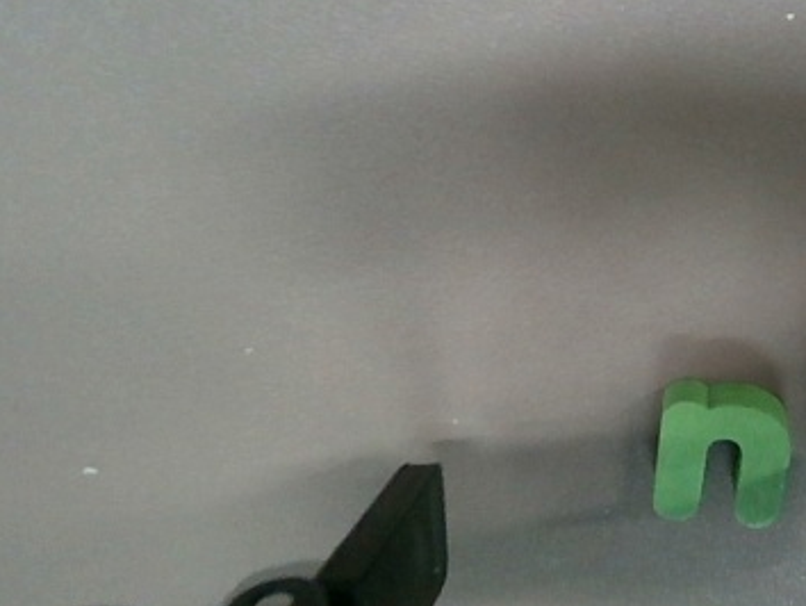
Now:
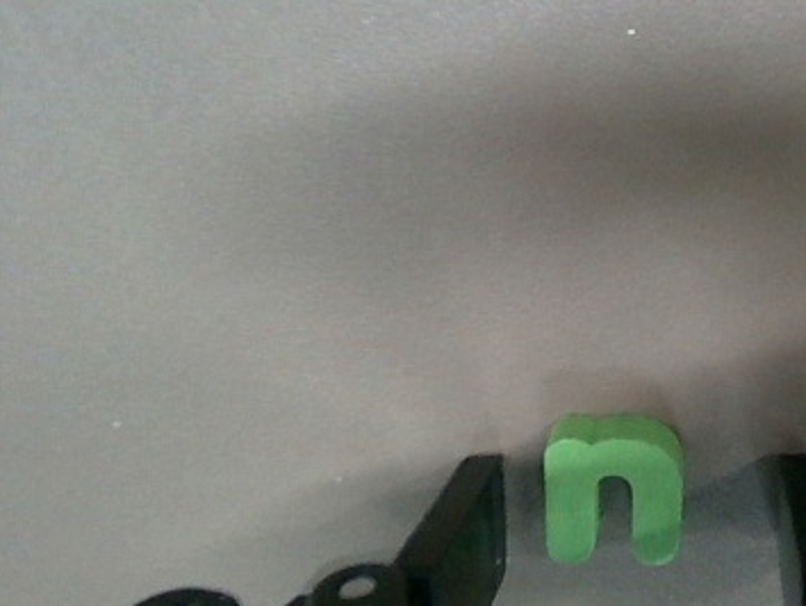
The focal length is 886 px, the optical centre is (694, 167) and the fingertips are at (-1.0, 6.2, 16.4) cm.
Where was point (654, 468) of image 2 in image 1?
[766, 435]
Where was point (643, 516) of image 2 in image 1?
[749, 480]
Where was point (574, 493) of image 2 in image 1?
[686, 454]
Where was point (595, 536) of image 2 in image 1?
[699, 496]
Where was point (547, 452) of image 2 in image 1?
[664, 413]
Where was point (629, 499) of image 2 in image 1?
[734, 463]
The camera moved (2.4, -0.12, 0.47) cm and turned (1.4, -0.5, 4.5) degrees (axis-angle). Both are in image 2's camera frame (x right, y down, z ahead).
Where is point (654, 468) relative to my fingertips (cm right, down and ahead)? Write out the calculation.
Same point in image 1: (766, 435)
Lens distortion: small
With the camera's turn undone = (766, 435) rotated by (-1.4, 0.5, -4.5) degrees = (796, 452)
Disparity in x = 796 - 654 = 142 px
Pixels from centre = 796 - 694 = 102 px
Depth = (focal length * move right - pixels from centre * move ahead) / disparity = (886 * 2.4 - 102 * 0.47) / 142 = (2126.4 - 47.94) / 142 = 2078.46 / 142 = 14.6 cm
Right of the camera = (x - centre x) * depth / focal length = (654 - 694) * 14.6 / 886 = -0.7 cm
Down from the camera = (y - centre y) * depth / focal length = (468 - 167) * 14.6 / 886 = 5.0 cm
Offset = (right, down, depth) - fingertips = (-0.7, 5.0, 14.6) - (-1.0, 6.2, 16.4) = (0.3, -1.2, -1.8) cm
If I closed now, would that point be between the fingertips? maybe
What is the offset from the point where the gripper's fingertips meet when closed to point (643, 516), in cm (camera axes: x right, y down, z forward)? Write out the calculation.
Same point in image 1: (749, 480)
Lens distortion: small
With the camera's turn undone = (749, 480) rotated by (-1.4, 0.5, -4.5) degrees = (783, 499)
Disparity in x = 783 - 643 = 140 px
Pixels from centre = 783 - 694 = 89 px
Depth = (focal length * move right - pixels from centre * move ahead) / disparity = (886 * 2.4 - 89 * 0.47) / 140 = (2126.4 - 41.83) / 140 = 2084.57 / 140 = 14.9 cm
Right of the camera = (x - centre x) * depth / focal length = (643 - 694) * 14.9 / 886 = -0.9 cm
Down from the camera = (y - centre y) * depth / focal length = (516 - 167) * 14.9 / 886 = 5.9 cm
Offset = (right, down, depth) - fingertips = (-0.9, 5.9, 14.9) - (-1.0, 6.2, 16.4) = (0.1, -0.3, -1.5) cm
If I closed now, would that point be between the fingertips? yes
